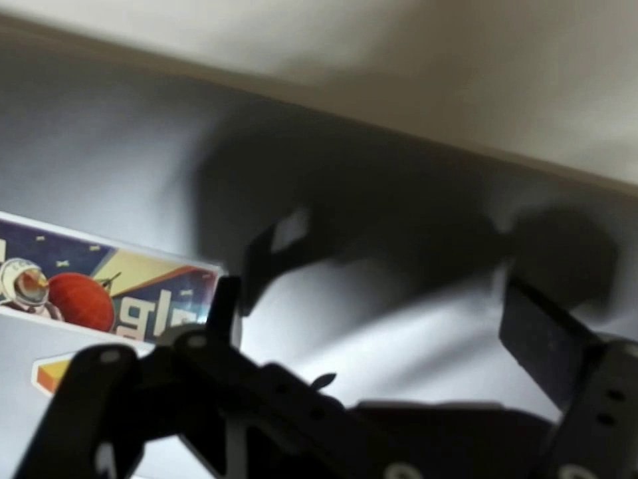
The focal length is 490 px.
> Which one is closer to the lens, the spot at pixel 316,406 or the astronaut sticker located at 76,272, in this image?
It looks like the spot at pixel 316,406 is nearer.
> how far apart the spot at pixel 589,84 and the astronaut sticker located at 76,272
About 6.9 in apart.
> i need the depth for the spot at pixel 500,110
The camera is 6.2 in from the spot at pixel 500,110.
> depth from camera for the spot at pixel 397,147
It's roughly 6.0 in from the lens.
